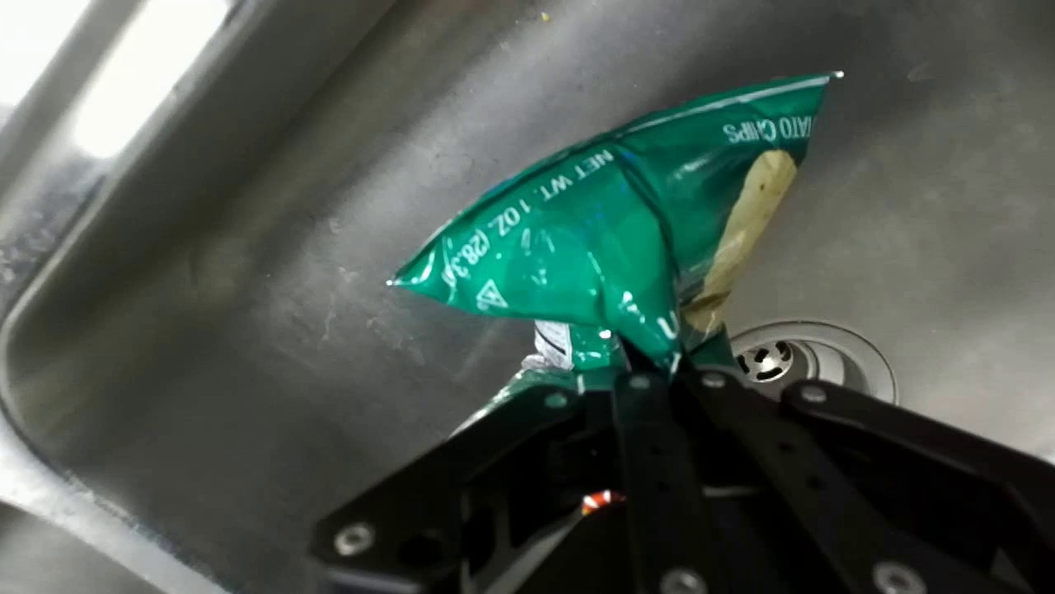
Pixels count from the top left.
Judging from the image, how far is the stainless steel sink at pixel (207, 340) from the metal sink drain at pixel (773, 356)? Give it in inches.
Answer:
11.6 inches
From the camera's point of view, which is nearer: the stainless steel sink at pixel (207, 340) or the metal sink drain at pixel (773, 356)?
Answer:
The stainless steel sink
